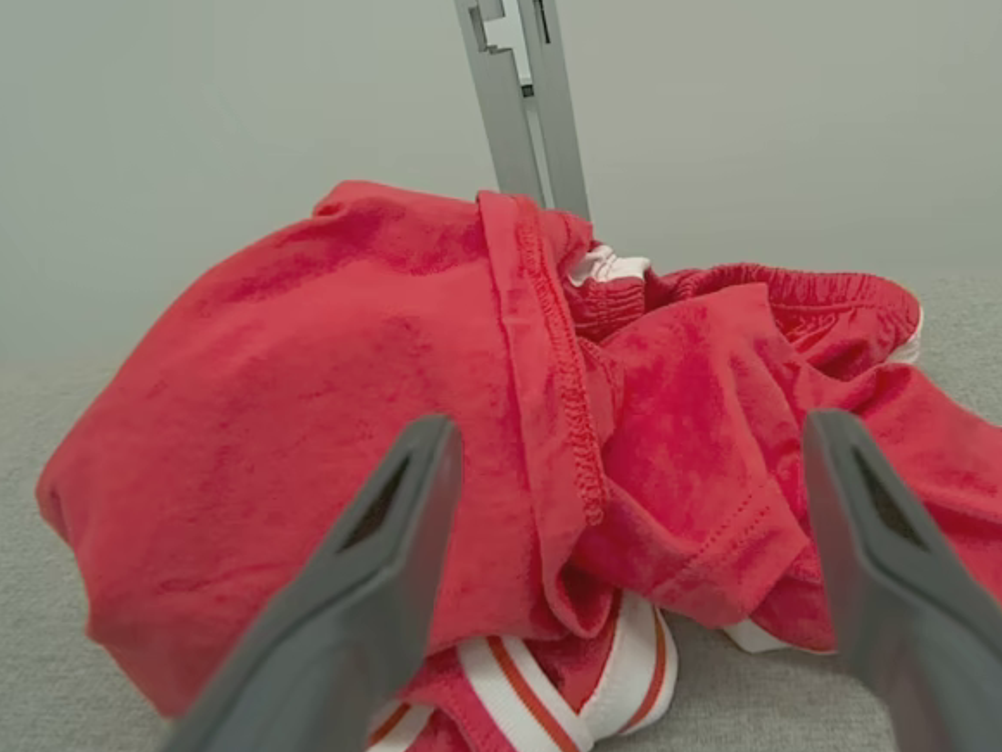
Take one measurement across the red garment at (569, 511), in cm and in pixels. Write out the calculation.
True size ≈ 15.9 cm
Endpoints: (482, 193), (629, 730)
Size in pixels = √((629 − 482)² + (730 − 193)²) = 557 px
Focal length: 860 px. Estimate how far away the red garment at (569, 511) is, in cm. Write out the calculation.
Depth = focal length × true size / size in pixels = 860 × 15.9 / 557 = 24.5 cm
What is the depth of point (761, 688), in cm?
23.2
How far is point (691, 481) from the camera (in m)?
0.222
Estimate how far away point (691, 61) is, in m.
0.689
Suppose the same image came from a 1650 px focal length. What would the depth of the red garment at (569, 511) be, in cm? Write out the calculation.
Depth = focal length × true size / size in pixels = 1650 × 15.9 / 557 = 47.1 cm
